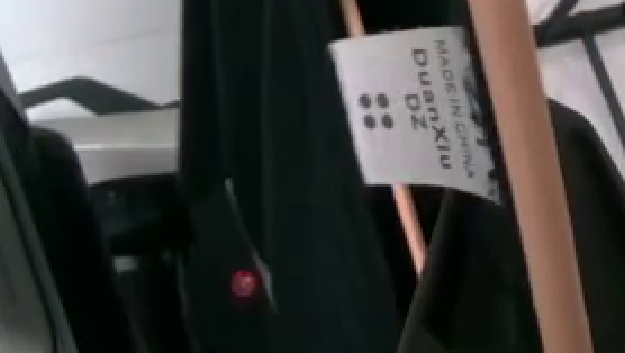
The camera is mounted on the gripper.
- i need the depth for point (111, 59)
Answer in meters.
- 1.140 meters
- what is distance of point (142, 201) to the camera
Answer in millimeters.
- 870 millimeters
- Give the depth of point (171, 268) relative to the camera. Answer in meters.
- 0.890 meters
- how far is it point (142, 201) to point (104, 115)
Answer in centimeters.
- 10.8 centimeters
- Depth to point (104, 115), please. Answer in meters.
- 0.887 meters
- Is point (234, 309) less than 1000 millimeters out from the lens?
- yes
